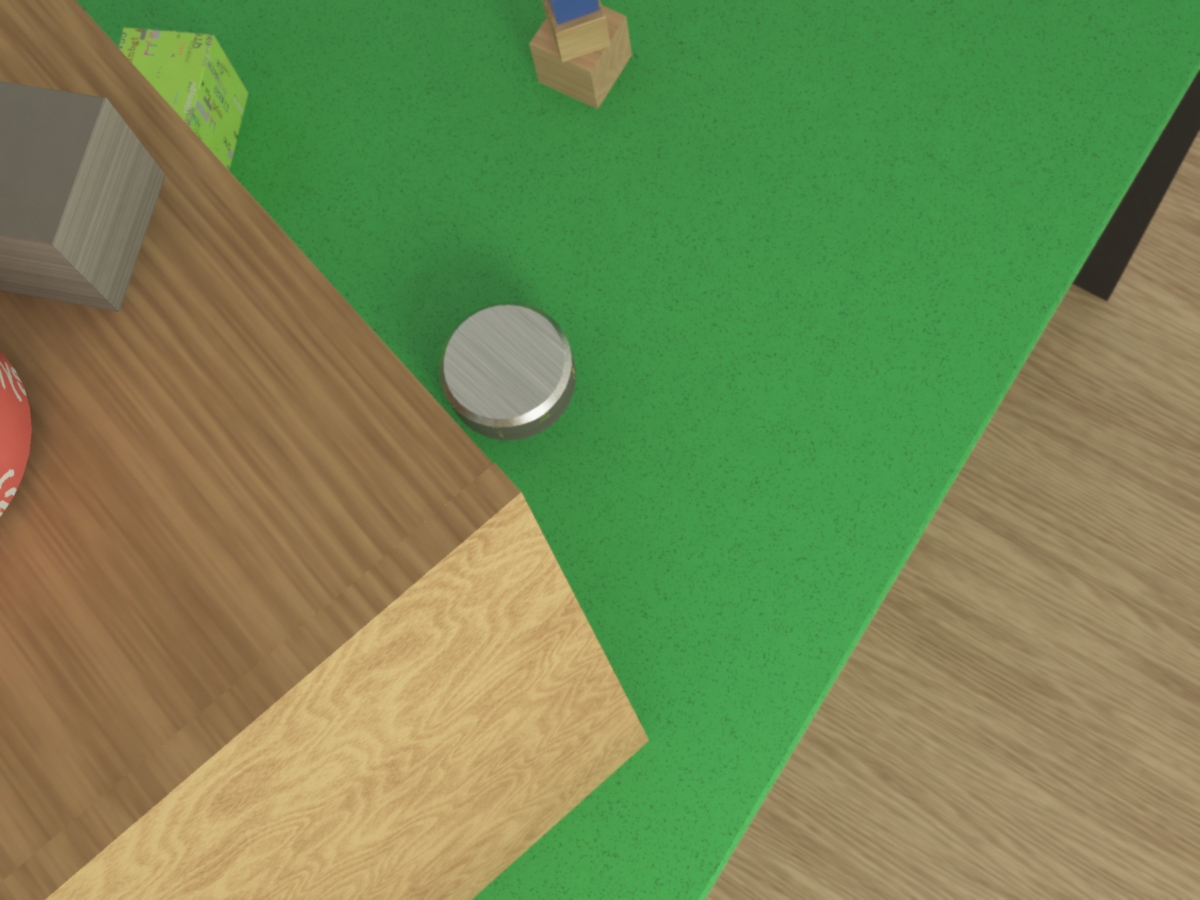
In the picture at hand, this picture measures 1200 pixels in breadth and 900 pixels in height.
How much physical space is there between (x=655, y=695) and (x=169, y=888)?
0.489m

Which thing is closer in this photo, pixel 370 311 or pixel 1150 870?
pixel 370 311

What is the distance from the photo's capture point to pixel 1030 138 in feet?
3.364

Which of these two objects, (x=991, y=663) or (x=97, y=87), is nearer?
(x=97, y=87)

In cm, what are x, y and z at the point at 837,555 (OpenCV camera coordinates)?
(14.6, 6.5, 95.1)

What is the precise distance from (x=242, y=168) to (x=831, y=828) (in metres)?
1.073

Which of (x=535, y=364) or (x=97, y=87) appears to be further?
(x=535, y=364)

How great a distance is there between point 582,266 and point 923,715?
97.0 cm

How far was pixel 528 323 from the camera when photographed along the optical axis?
98.1 cm

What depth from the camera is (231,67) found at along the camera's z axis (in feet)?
3.478

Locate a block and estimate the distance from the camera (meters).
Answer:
[579, 33], 0.999 meters

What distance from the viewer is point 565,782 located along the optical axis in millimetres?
833

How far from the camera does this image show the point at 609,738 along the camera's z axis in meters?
0.827

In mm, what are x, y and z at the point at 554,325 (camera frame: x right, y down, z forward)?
(-29, -79, 980)

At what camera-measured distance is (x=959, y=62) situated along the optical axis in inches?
41.26

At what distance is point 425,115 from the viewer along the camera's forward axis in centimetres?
107.6

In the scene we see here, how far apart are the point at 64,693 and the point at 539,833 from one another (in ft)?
1.689

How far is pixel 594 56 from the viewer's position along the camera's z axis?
40.26 inches
